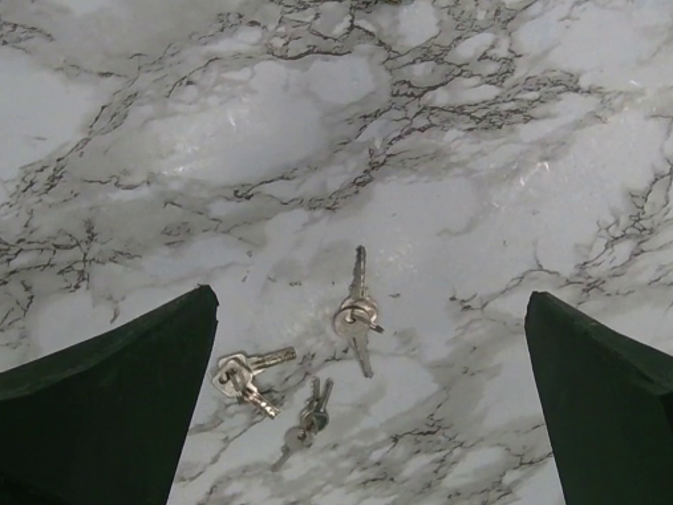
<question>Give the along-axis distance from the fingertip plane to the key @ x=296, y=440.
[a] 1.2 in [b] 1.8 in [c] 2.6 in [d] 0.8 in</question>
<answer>d</answer>
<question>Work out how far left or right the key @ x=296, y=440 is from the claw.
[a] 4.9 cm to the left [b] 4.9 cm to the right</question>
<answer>a</answer>
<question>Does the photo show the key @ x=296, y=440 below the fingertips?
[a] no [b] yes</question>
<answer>b</answer>
